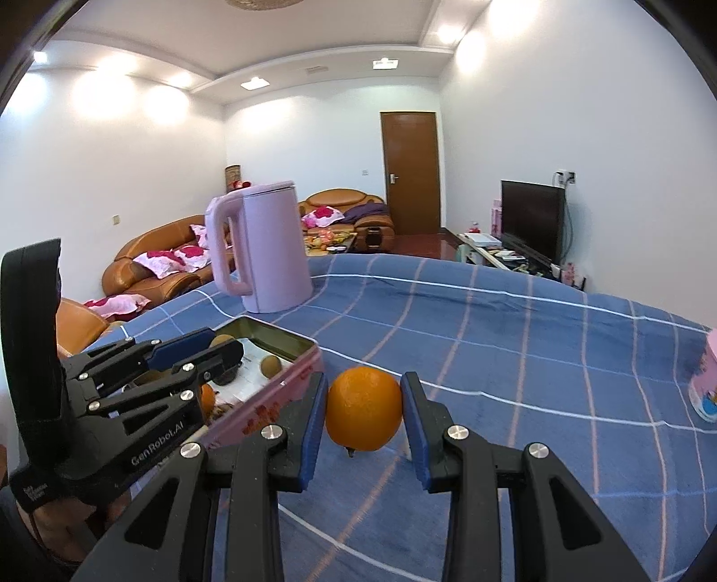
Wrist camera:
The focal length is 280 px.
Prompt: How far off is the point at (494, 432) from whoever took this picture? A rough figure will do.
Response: 21cm

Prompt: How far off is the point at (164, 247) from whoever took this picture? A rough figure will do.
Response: 224cm

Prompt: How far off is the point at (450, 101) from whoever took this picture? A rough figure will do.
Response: 291cm

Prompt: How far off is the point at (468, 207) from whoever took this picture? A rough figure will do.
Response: 307cm

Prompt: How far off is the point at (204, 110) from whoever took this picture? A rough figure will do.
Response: 292cm

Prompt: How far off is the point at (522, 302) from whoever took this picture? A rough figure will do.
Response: 34cm

